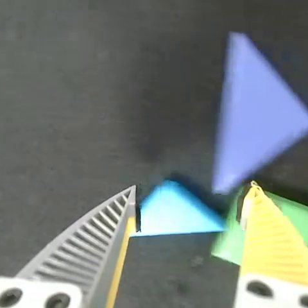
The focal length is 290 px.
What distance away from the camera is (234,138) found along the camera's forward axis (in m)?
0.116

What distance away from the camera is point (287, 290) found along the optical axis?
0.071 metres

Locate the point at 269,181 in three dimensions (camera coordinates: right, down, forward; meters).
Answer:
(0.050, 0.012, 0.126)

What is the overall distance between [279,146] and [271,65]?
0.104ft

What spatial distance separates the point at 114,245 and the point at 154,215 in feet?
0.120

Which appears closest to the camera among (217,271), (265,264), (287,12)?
(265,264)

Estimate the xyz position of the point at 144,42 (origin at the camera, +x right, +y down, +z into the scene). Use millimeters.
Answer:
(-4, -45, 116)

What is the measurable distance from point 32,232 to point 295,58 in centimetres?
14.5

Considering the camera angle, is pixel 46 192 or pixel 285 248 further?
pixel 46 192

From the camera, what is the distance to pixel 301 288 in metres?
0.072

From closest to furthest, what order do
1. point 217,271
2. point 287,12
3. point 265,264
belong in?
1. point 265,264
2. point 287,12
3. point 217,271

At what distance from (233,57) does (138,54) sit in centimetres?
3.7

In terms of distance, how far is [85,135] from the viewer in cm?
13.2

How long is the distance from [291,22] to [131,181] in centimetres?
9.0

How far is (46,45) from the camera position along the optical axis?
0.123 m

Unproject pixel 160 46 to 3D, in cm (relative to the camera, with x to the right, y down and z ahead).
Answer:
(0.3, -4.3, 11.6)

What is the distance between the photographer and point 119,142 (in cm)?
13.0

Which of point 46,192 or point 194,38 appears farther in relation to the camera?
point 46,192

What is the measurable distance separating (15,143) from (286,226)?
0.120 m

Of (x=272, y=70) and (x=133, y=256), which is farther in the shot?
(x=133, y=256)

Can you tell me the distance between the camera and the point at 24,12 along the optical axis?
0.394 ft

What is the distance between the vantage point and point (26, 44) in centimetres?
12.4

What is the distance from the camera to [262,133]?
11.3cm
